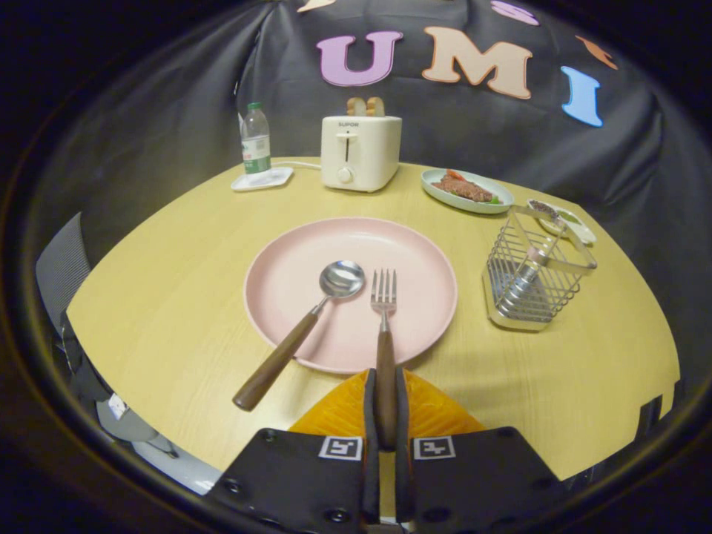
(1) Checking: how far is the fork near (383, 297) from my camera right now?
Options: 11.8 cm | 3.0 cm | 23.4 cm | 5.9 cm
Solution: 23.4 cm
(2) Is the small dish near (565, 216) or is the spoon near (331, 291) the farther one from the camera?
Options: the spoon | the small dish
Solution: the small dish
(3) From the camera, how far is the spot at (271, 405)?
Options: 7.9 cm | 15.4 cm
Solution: 15.4 cm
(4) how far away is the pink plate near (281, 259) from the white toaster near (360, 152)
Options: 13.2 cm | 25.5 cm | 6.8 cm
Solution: 25.5 cm
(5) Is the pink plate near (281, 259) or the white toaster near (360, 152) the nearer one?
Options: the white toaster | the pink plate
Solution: the pink plate
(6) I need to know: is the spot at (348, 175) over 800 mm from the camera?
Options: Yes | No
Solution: No
